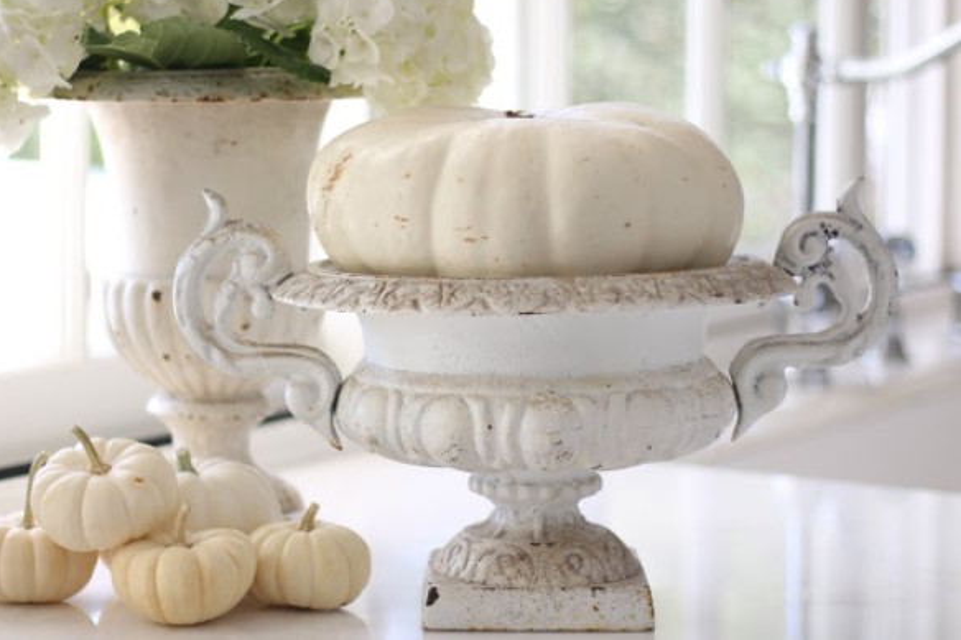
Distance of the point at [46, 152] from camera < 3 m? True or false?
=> True
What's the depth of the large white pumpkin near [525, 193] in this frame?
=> 1.72 m
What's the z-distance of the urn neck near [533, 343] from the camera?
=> 1.75 m
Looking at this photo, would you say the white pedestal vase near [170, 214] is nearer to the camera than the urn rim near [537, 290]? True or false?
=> False
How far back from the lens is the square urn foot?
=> 1.80 m
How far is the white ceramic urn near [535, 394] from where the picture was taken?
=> 1.74 m
